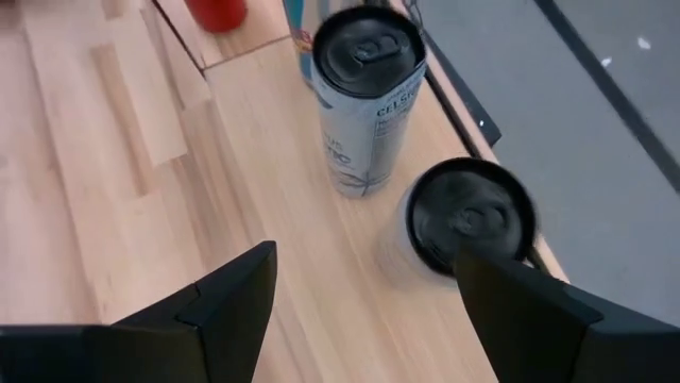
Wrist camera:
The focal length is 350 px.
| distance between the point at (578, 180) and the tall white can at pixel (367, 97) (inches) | 52.8 |
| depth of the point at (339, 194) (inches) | 12.0 |
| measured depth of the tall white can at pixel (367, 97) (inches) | 6.2 |
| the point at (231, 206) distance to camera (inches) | 13.8 |
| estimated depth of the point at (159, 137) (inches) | 14.7 |
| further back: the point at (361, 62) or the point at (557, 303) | point at (361, 62) |
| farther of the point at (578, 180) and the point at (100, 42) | point at (578, 180) |
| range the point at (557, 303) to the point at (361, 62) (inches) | 5.2 |
